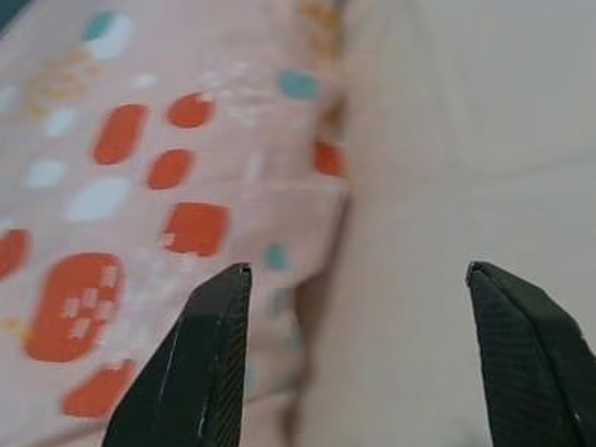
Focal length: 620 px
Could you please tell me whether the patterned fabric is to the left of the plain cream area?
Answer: Yes, it is.
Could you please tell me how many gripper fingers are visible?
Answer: Two gripper fingers are visible.
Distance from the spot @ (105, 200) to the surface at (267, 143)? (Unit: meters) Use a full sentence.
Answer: The surface at (267, 143) and the spot @ (105, 200) sit about 0.084 m from each other.
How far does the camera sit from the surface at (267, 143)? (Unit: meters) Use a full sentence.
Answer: The surface at (267, 143) appears at a camera distance of 0.306 m.
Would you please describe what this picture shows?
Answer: Two dark gripper fingers reach in from the bottom and right edges over a pale pink fabric with orange, white, teal and yellow shapes, which lies beside a plain cream-coloured surface.
